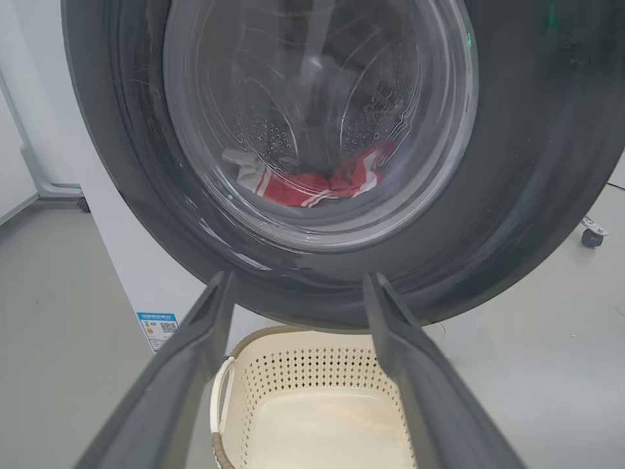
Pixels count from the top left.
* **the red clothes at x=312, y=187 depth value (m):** 0.42
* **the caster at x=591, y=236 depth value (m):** 0.96
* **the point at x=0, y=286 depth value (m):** 0.65
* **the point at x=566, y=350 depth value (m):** 0.66
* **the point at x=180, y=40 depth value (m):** 0.31
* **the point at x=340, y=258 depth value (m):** 0.38
